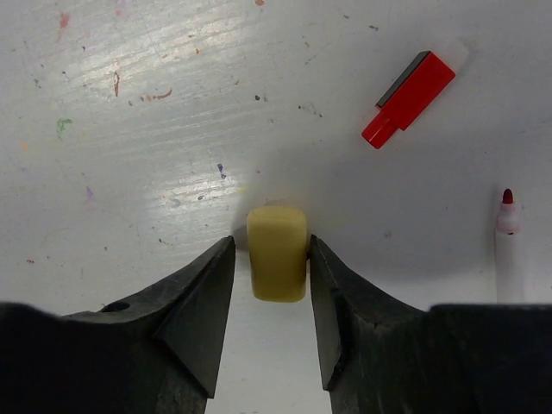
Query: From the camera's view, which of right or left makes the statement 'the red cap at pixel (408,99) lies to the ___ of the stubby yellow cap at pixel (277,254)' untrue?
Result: Left.
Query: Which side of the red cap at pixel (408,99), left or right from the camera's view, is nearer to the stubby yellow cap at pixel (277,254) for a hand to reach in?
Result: Left.
